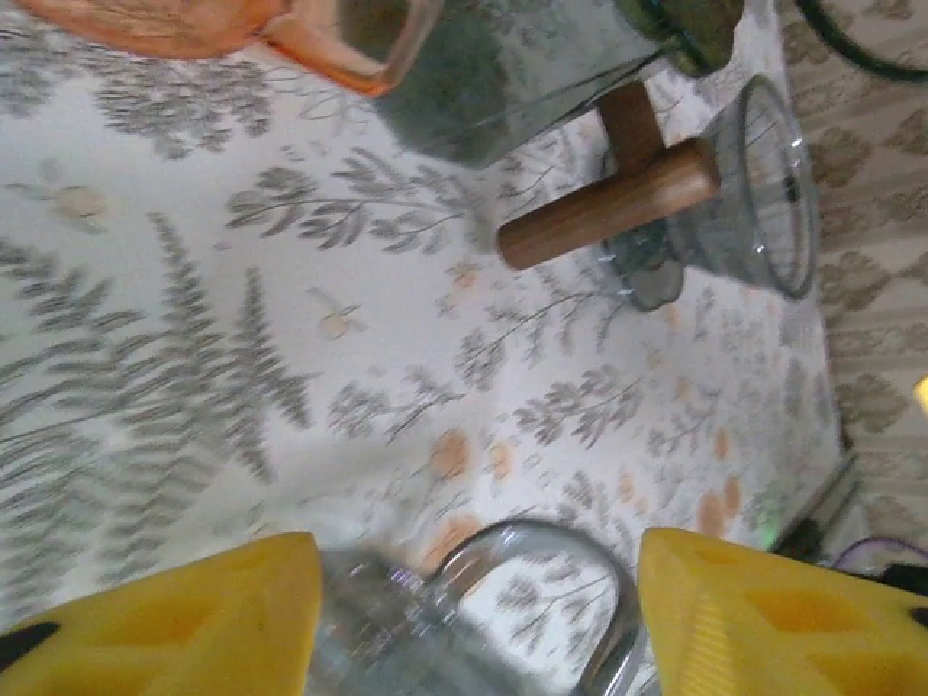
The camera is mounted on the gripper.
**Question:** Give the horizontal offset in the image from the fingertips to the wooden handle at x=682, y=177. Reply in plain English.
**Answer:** Compared with the fingertips, the wooden handle at x=682, y=177 sits off to the side by 2.4 inches to the right.

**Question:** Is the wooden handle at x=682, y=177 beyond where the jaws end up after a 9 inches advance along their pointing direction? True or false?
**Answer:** False

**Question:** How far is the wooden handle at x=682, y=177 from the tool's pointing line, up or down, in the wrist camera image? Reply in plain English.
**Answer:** According to the wrist camera, the wooden handle at x=682, y=177 sits relative to the claw's center line at 1.8 inches up.

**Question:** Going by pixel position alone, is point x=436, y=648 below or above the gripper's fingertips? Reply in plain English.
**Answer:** In the picture, point x=436, y=648 is below the gripper's fingertips.

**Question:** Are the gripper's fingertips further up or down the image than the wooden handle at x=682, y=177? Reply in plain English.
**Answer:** In the image, the gripper's fingertips appear further down.

